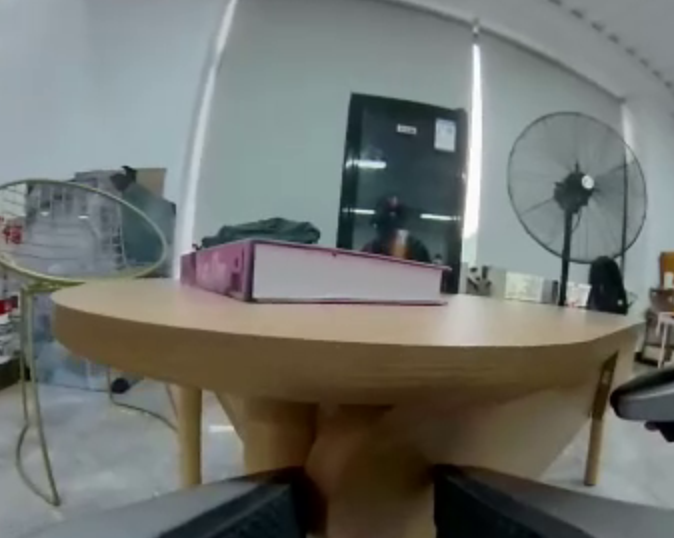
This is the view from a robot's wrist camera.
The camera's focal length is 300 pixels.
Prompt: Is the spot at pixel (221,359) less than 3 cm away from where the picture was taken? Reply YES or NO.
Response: NO

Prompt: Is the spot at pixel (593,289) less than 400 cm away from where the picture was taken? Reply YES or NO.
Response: YES

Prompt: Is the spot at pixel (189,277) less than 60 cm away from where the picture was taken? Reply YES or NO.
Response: YES

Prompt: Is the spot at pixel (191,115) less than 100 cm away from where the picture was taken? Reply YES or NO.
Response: NO

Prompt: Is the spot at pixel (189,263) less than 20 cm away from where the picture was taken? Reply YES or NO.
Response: NO

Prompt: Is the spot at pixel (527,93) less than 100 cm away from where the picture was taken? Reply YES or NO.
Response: NO

